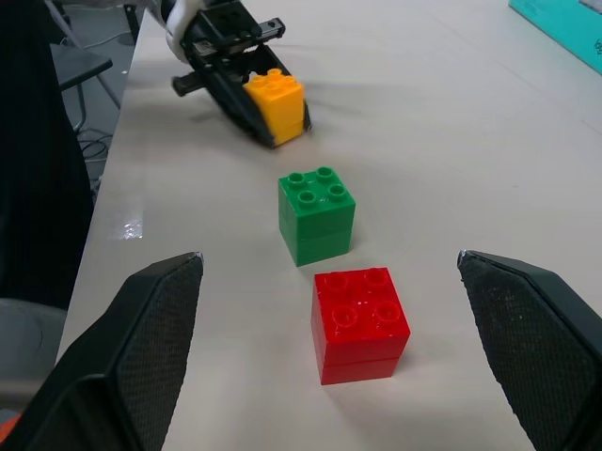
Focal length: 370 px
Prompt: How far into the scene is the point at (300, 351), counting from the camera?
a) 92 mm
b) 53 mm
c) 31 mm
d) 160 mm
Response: d) 160 mm

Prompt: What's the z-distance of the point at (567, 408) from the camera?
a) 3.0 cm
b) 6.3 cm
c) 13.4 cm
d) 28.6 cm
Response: b) 6.3 cm

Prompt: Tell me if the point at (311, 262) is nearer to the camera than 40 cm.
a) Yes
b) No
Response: a) Yes

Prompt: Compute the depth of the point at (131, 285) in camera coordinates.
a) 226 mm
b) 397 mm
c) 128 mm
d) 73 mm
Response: d) 73 mm

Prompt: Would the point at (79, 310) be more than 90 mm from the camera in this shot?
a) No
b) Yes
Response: b) Yes

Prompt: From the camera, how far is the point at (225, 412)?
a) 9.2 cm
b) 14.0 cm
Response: b) 14.0 cm

